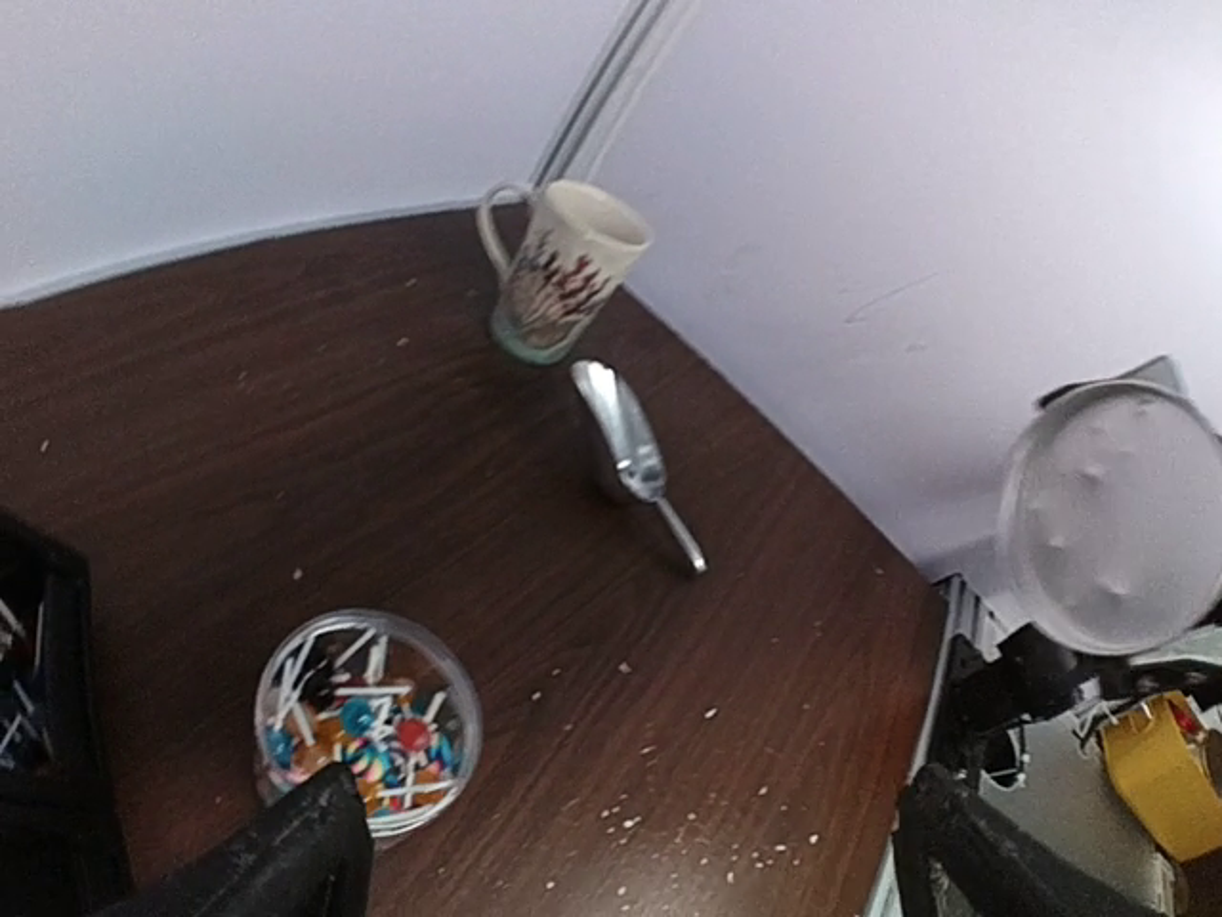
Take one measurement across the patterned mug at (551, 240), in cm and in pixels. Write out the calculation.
Actual size ≈ 14.6 cm
Opposite edges: (490, 321), (594, 186)
Apparent size = √((594 - 490)² + (321 - 186)²) = 170 px
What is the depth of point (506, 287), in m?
0.514
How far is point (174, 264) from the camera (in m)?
0.398
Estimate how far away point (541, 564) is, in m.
0.418
